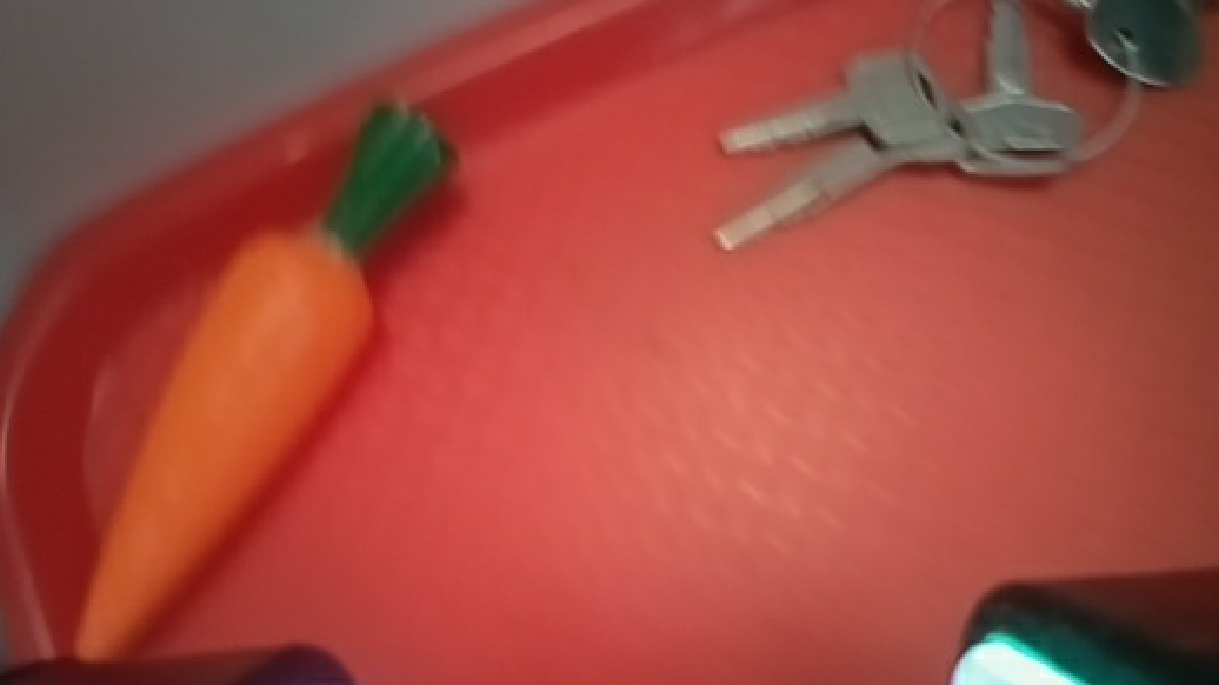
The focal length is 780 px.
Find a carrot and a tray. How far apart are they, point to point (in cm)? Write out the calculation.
Carrot: at (278, 337), depth: about 15.2 cm
Tray: at (650, 519), depth: about 16.2 cm
Difference in the image plane: about 8.2 cm
Depth difference = 16.2 - 15.2 = 1.0 cm
Straight-line distance = sqrt(difference in the image plane^2 + depth difference^2) = sqrt(8.2^2 + 1.0^2) = 8.3 cm
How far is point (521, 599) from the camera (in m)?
0.16
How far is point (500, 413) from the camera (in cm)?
16.6
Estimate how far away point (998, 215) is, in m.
0.17
